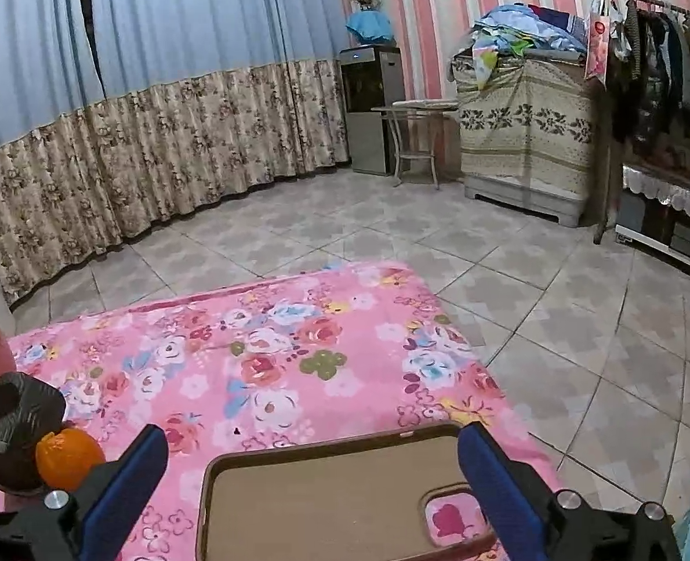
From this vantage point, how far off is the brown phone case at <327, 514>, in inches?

5.7 inches

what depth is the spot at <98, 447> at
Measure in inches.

6.3 inches

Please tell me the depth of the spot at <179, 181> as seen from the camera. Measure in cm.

210.7 centimeters

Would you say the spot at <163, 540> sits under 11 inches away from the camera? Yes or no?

yes

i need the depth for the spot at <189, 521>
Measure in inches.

5.6 inches

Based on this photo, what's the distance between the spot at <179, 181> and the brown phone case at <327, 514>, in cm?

236.2 centimeters

